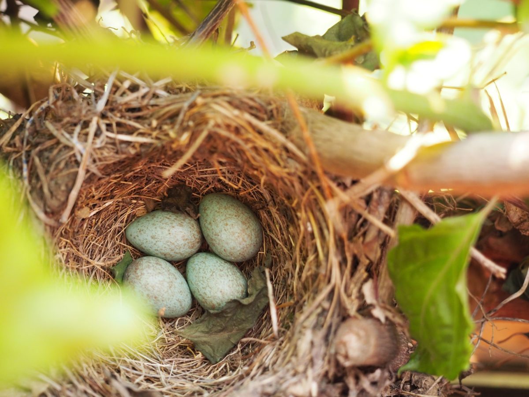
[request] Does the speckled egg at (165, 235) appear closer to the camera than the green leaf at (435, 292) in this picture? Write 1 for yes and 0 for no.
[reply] 0
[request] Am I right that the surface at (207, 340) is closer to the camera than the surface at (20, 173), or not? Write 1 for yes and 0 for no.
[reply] 0
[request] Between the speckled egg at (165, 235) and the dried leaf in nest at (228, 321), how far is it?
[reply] about 42 millimeters
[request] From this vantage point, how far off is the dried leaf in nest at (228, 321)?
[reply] about 247 millimeters
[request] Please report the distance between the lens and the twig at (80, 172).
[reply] about 206 millimeters
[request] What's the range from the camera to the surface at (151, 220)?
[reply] about 260 millimeters
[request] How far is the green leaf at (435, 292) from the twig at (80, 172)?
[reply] about 113 millimeters
